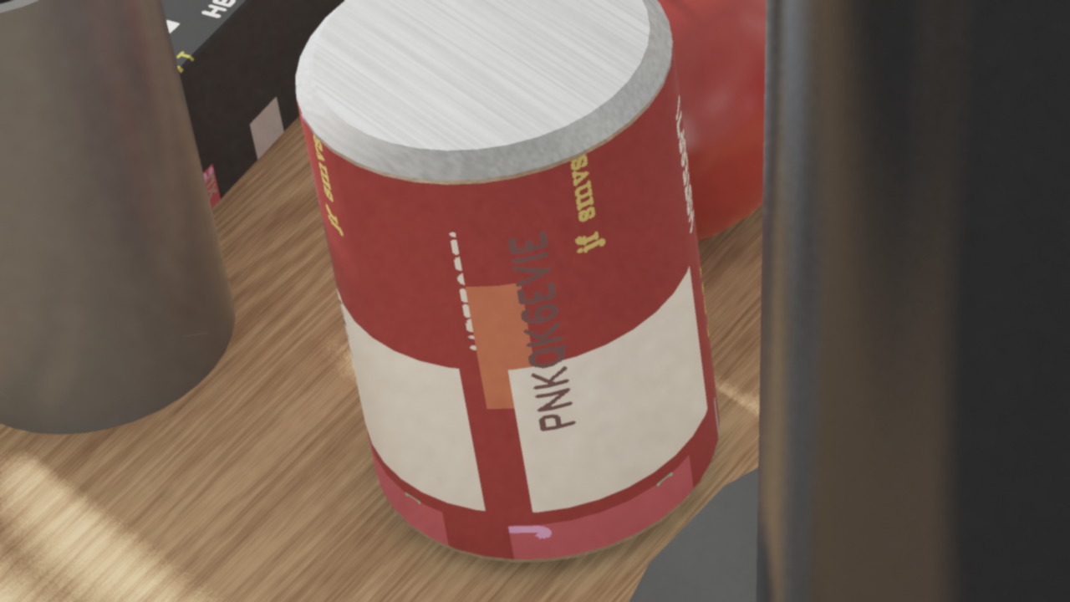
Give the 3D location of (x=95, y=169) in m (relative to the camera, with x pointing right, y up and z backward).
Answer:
(-0.092, 0.027, -0.739)

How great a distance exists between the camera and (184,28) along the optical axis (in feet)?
2.691

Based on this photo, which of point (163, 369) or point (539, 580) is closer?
point (539, 580)

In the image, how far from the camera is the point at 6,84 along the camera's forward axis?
0.719m

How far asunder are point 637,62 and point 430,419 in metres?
0.087

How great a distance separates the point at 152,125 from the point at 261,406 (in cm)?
7.2

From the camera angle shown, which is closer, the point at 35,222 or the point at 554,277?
the point at 554,277

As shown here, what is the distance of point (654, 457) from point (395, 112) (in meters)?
0.097

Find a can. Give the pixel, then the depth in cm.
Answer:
[515,265], 67.6 cm

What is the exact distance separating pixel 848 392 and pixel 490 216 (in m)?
0.224

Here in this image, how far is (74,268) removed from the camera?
2.467 ft

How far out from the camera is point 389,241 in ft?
2.230

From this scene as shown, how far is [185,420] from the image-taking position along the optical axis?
0.781m

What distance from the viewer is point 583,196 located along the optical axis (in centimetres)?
67.1

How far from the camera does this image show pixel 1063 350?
0.441 metres

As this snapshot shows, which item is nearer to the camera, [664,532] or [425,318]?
[425,318]

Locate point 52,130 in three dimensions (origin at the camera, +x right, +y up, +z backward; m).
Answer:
(-0.099, 0.035, -0.729)

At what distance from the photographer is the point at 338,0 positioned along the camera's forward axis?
86.0 cm
